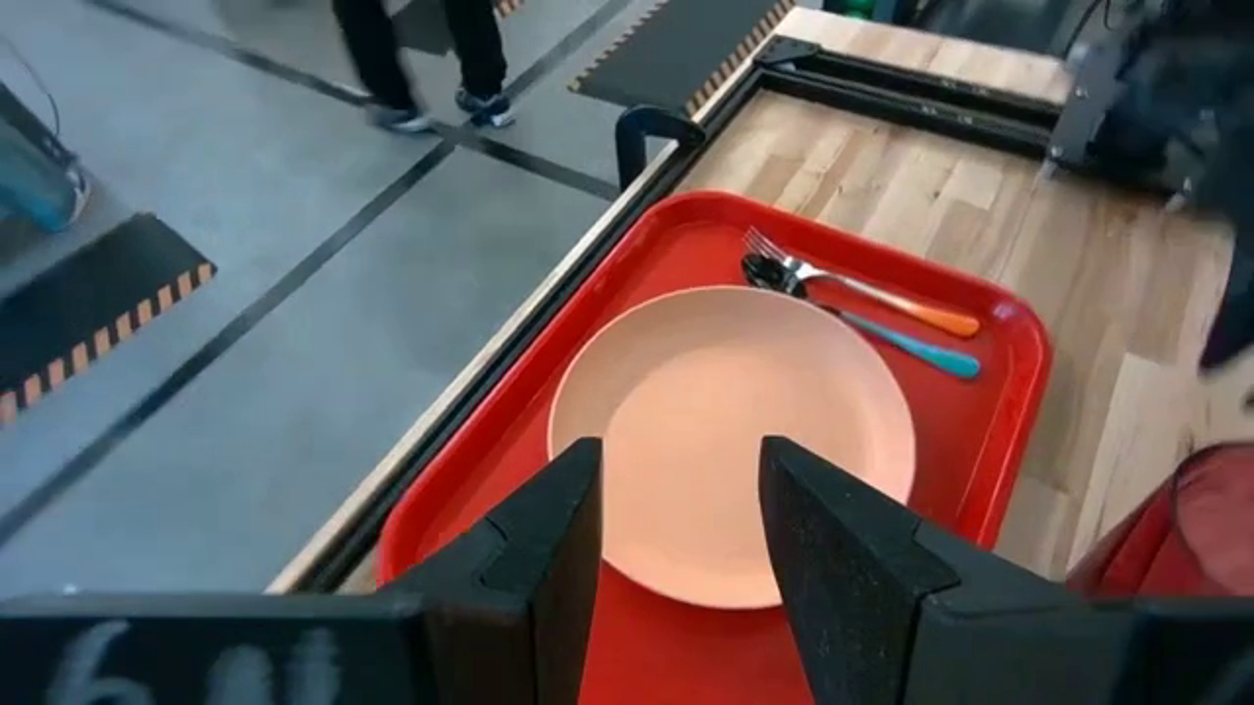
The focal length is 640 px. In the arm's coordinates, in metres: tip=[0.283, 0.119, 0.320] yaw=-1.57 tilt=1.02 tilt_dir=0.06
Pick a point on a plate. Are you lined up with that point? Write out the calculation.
Plate: pixel (729, 441)
Spot straight below the gripper: below the image
Error right in the image ≈ 0.030 m
Error up in the image ≈ 0.193 m
Image right, in the arm's axes = (cos(yaw), sin(yaw)) = (cos(-1.57), sin(-1.57)) = (0.001, -1.000)
Image up, in the arm's axes = (-sin(yaw), cos(yaw)) = (1.000, 0.001)
Move = error right * image right + error up * image up = 0.030 * (0.001, -1.000) + 0.193 * (1.000, 0.001) = (0.193, -0.030) m
Goal = tip + move = (0.283, 0.119) + (0.193, -0.030) = (0.476, 0.089) m
Distance to move = sqrt(0.193^2 + (-0.030)^2) = 0.195 m
Lined up (within 0.02 m)? 0.195 >= 0.02, so no
